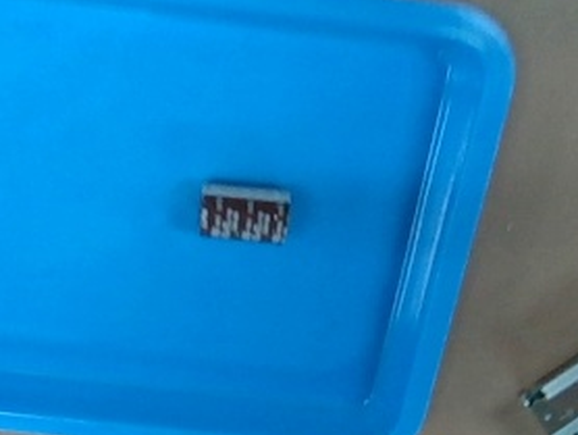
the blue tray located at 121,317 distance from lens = 465 millimetres
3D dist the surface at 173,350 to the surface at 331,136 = 156 millimetres
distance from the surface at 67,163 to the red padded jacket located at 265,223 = not in view
